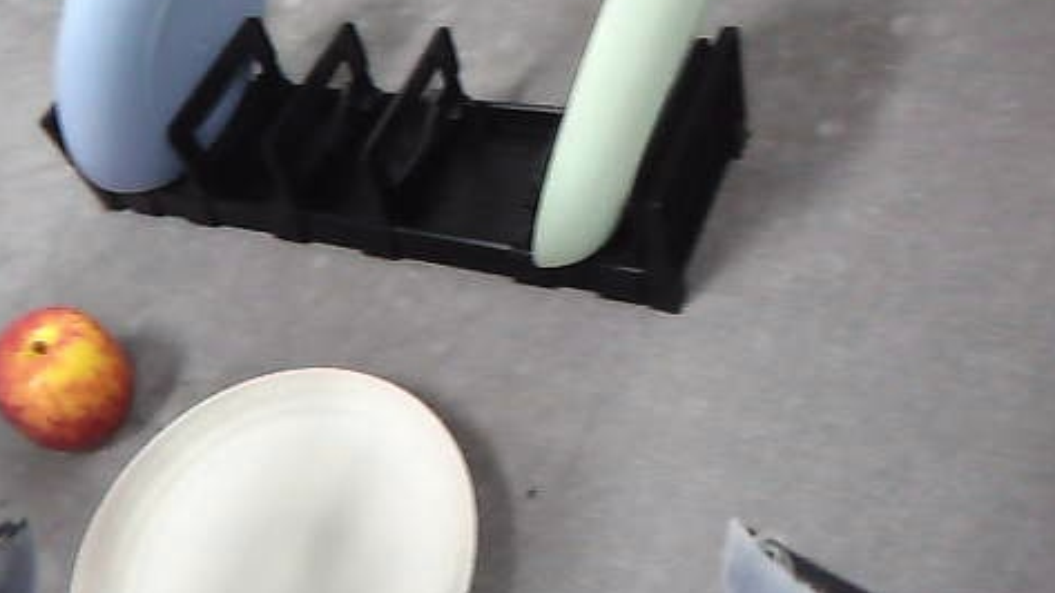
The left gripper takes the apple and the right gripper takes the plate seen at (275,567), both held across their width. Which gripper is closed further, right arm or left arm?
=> left arm
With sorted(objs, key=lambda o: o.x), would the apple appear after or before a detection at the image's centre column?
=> before
